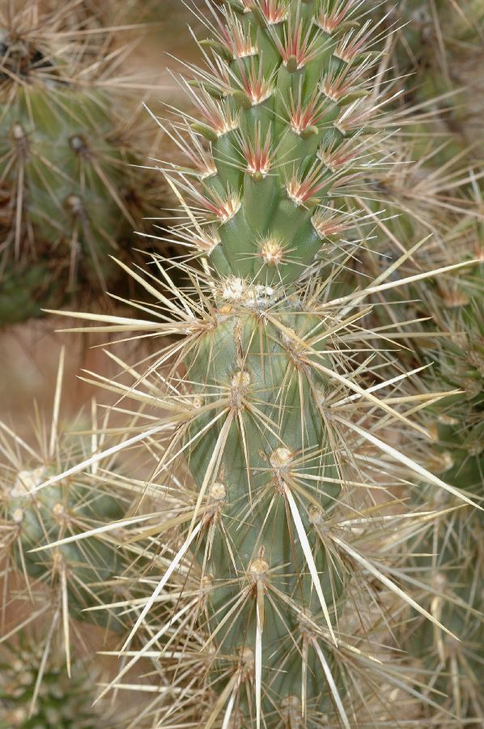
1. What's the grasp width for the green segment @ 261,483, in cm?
2.6 centimeters
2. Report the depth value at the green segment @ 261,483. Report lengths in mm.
257 millimeters
